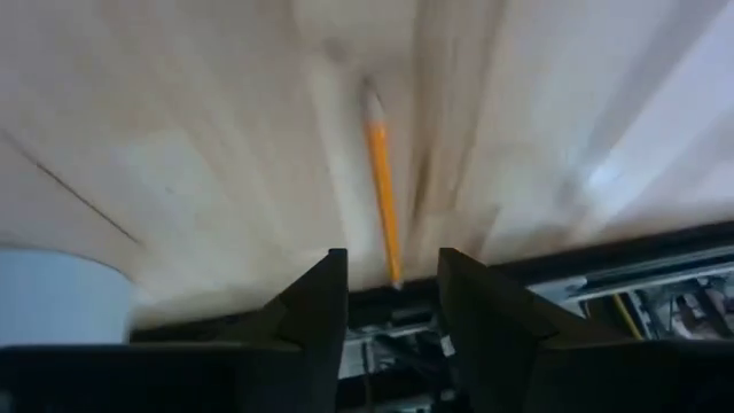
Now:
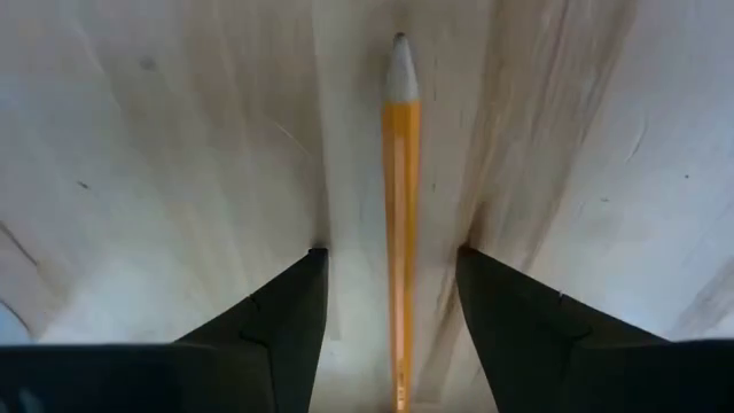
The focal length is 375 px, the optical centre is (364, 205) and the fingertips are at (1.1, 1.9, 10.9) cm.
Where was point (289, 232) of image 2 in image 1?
[314, 193]
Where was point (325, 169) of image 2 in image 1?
[329, 156]
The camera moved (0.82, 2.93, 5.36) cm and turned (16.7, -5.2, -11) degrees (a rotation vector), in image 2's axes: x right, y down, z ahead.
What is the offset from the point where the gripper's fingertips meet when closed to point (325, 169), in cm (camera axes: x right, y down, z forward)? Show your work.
In image 1: (329, 156)
Lens distortion: small
Corrected for the turn = (329, 156) rotated by (-16.7, 5.2, 11) degrees = (363, 263)
Shift in y = 263 - 169 = 94 px
Pixels from centre = 263 - 205 = 58 px
Depth = (focal length × move down - pixels from centre × move ahead) / shift = (375 × 2.93 - 58 × 5.36) / 94 = (1098.75 - 310.88) / 94 = 787.87 / 94 = 8.4 cm
Right of the camera = (x - centre x) × depth / focal length = (325 - 364) × 8.4 / 375 = -0.9 cm
Down from the camera = (y - centre y) × depth / focal length = (169 - 205) × 8.4 / 375 = -0.8 cm
Offset = (right, down, depth) - fingertips = (-0.9, -0.8, 8.4) - (1.1, 1.9, 10.9) = (-2.0, -2.7, -2.5) cm
Between the fingers? no
